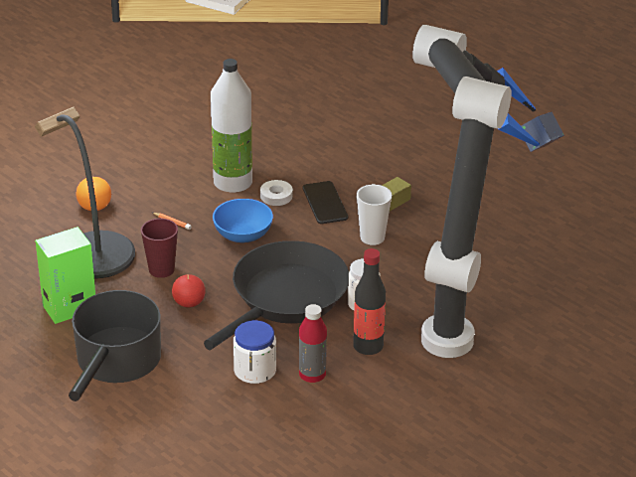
### Let me know whether the pot seen at <115, 338> is farther from the camera than 6 m.
a. No
b. Yes
a

### Let me know whether the box seen at <543, 130> is farther from the camera than 2 m.
a. No
b. Yes
b

### Let me know whether the bottle seen at <370, 307> is farther from the camera than 7 m.
a. Yes
b. No
b

### Let me know whether the cup seen at <160, 245> is farther from the camera than 2 m.
a. Yes
b. No
a

### Let me know whether the spot at pixel <560, 375> is farther from the camera than 1 m.
a. No
b. Yes
b

### Let me know whether the spot at pixel <333, 198> is farther from the camera than 2 m.
a. Yes
b. No
a

### How far is the spot at pixel <462, 284> from where the picture was taken?
a. 3.19 m
b. 0.53 m
c. 0.97 m
d. 1.76 m
a

